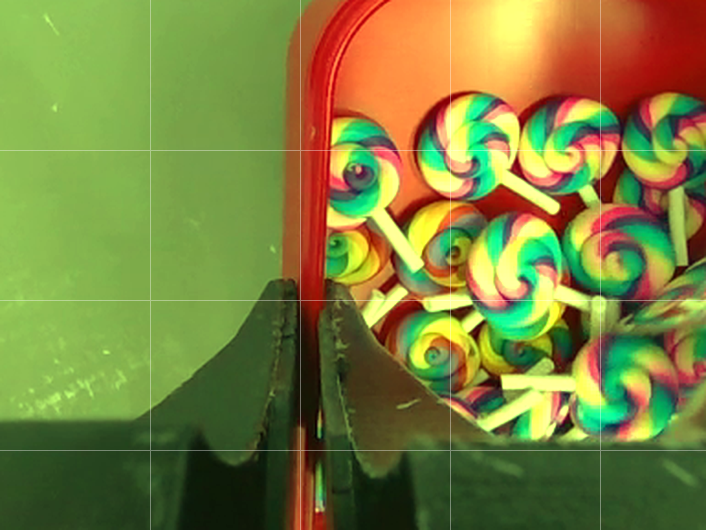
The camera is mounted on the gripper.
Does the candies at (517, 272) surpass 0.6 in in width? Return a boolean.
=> True
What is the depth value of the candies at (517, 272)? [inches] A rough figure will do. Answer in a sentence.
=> The range from the camera to the candies at (517, 272) is 7 in.
